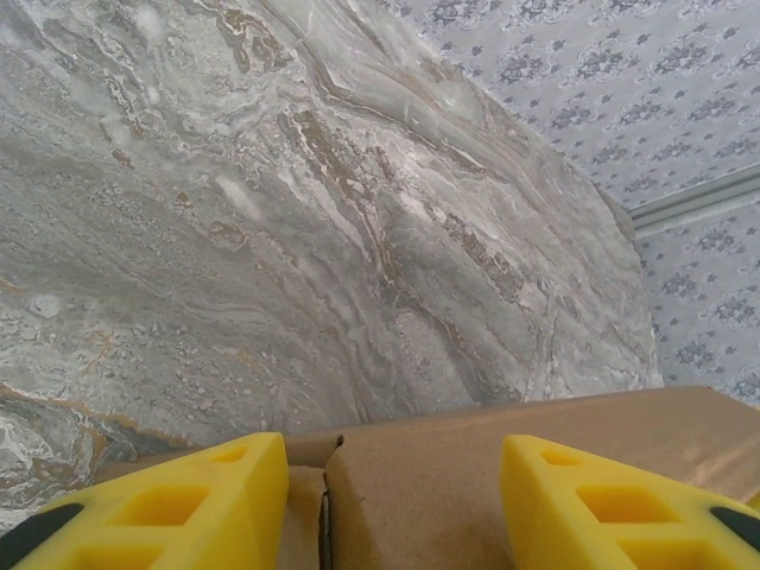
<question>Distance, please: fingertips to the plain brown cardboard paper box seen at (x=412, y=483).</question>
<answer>Around 9 mm to the plain brown cardboard paper box seen at (x=412, y=483).</answer>
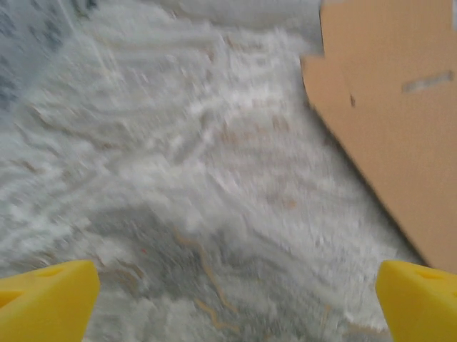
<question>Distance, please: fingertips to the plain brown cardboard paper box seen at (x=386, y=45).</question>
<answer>Around 304 mm to the plain brown cardboard paper box seen at (x=386, y=45).</answer>
